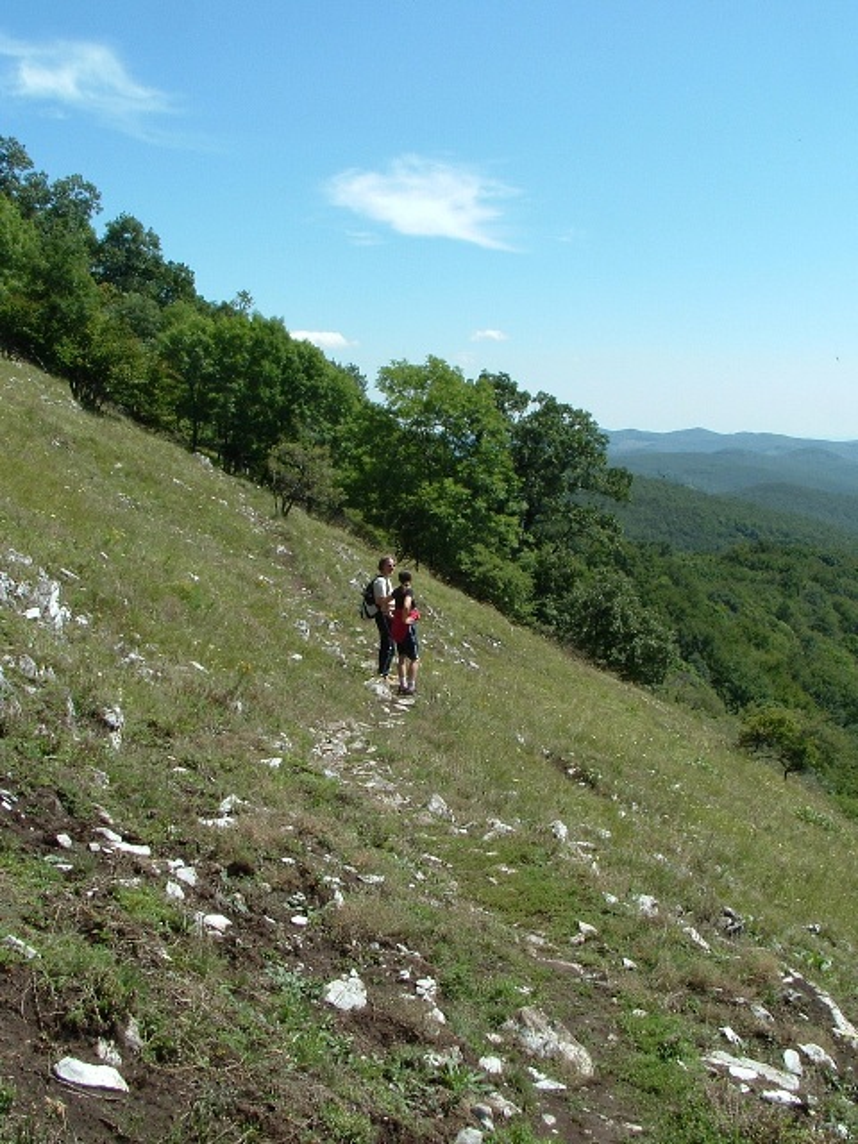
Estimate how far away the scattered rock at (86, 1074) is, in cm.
428.9
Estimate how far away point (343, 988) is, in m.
5.918
